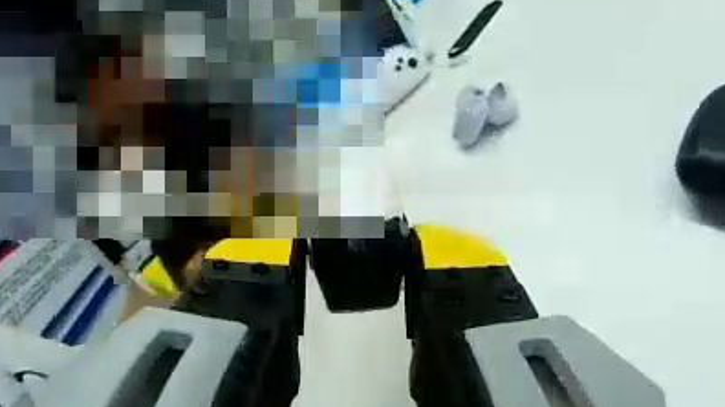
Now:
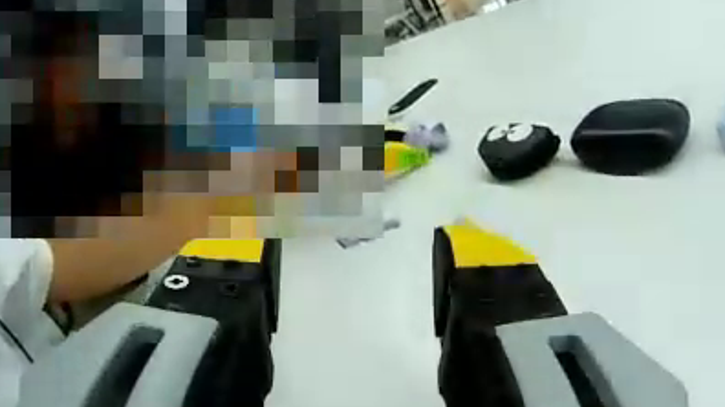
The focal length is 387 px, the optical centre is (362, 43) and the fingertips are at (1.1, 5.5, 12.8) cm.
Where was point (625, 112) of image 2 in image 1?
out of view
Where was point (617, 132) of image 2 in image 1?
out of view
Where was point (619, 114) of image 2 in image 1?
out of view
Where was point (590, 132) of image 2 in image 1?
[712, 156]
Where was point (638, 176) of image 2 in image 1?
out of view
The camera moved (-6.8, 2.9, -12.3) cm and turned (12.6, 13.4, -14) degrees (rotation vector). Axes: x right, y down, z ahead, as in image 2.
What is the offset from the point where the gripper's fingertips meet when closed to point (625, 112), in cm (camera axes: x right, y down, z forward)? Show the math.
Match in image 1: out of view, so can't triangulate
Estimated depth ≈ 22.1 cm
Right of the camera ≈ 18.3 cm
Down from the camera ≈ 4.8 cm
From the fingertips = (right, down, depth) - fingertips = (18.3, 4.8, 22.1) - (1.1, 5.5, 12.8) = (17.2, -0.7, 9.3) cm
Between the fingers? no
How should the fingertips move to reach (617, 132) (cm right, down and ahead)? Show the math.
Match in image 1: out of view, so can't triangulate
Estimated depth ≈ 20.8 cm
Right of the camera ≈ 16.7 cm
Down from the camera ≈ 5.8 cm
From the fingertips = (right, down, depth) - fingertips = (16.7, 5.8, 20.8) - (1.1, 5.5, 12.8) = (15.6, 0.3, 8.0) cm
Between the fingers? no
